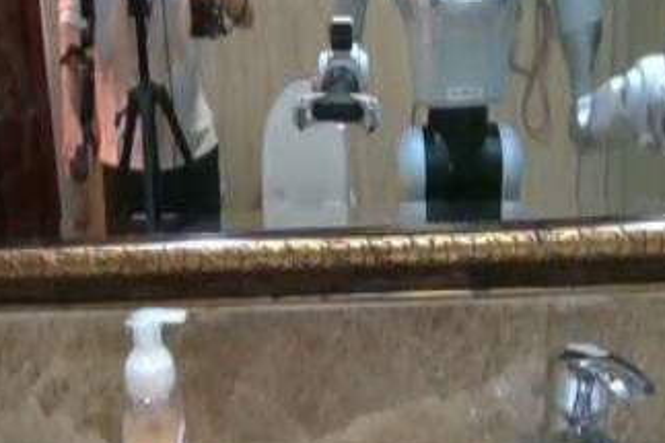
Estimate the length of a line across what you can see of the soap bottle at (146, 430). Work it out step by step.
Physical size ≈ 4.9 cm
Edge pixels: (125, 432), (185, 429)
Size in pixels = sqrt((185 - 125)^2 + (432 - 429)^2) = 60 px
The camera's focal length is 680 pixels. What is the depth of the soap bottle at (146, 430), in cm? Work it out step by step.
Depth = focal length * physical size / size in pixels = 680 * 4.9 / 60 = 55.5 cm
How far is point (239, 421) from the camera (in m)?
0.669
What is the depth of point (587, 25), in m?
1.253
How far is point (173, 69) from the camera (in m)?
1.670
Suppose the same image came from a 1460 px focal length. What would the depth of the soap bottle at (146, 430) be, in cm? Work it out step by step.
Depth = focal length * physical size / size in pixels = 1460 * 4.9 / 60 = 119.2 cm
